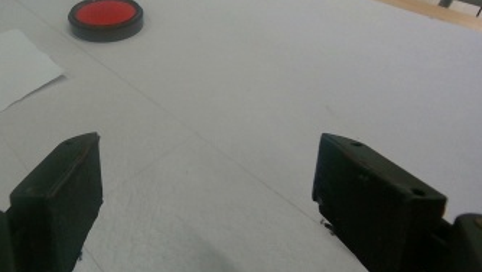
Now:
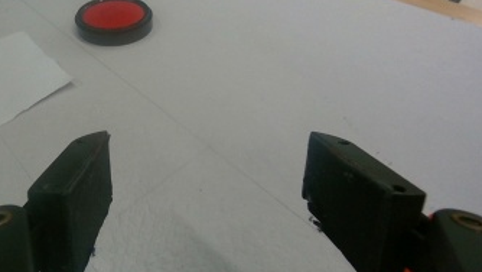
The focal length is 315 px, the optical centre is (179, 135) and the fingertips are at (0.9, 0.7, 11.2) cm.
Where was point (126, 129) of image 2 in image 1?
[116, 118]
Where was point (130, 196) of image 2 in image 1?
[118, 178]
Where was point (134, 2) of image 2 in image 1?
[127, 1]
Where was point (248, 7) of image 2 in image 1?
[239, 8]
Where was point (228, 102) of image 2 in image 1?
[218, 94]
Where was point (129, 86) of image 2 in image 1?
[119, 78]
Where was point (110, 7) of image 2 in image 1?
[102, 6]
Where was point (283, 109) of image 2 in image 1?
[275, 103]
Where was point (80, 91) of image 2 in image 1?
[72, 83]
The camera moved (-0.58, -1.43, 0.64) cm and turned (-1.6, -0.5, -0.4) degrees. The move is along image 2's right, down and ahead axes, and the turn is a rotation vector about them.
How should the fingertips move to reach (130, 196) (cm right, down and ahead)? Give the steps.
Same point in image 1: (118, 178)
Lens distortion: small
Corrected for the turn = (118, 178) rotated by (1.6, 0.5, 0.4) degrees = (121, 169)
Shift in y = 169 - 196 = -27 px
Pixels from centre = 169 - 135 = 34 px
Depth = (focal length * move down - pixels from centre * move ahead) / shift = (315 * (-1.43) - 34 * 0.64) / (-27) = (-450.45 - 21.76) / (-27) = -472.21 / (-27) = 17.5 cm
Right of the camera = (x - centre x) * depth / focal length = (130 - 179) * 17.5 / 315 = -2.7 cm
Down from the camera = (y - centre y) * depth / focal length = (196 - 135) * 17.5 / 315 = 3.4 cm
Offset = (right, down, depth) - fingertips = (-2.7, 3.4, 17.5) - (0.9, 0.7, 11.2) = (-3.6, 2.7, 6.3) cm
Between the fingers? no
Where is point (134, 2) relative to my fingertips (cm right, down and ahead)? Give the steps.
Same point in image 1: (127, 1)
Lens distortion: small
Corrected for the turn = (127, 1) rotated by (1.6, 0.5, 0.4) degrees = (130, -10)
Shift in y = -10 - 2 = -12 px
Pixels from centre = -10 - 135 = -145 px
Depth = (focal length * move down - pixels from centre * move ahead) / shift = (315 * (-1.43) - (-145) * 0.64) / (-12) = (-450.45 - (-92.8)) / (-12) = -357.65 / (-12) = 29.8 cm
Right of the camera = (x - centre x) * depth / focal length = (134 - 179) * 29.8 / 315 = -4.3 cm
Down from the camera = (y - centre y) * depth / focal length = (2 - 135) * 29.8 / 315 = -12.6 cm
Offset = (right, down, depth) - fingertips = (-4.3, -12.6, 29.8) - (0.9, 0.7, 11.2) = (-5.2, -13.3, 18.6) cm
Between the fingers? no
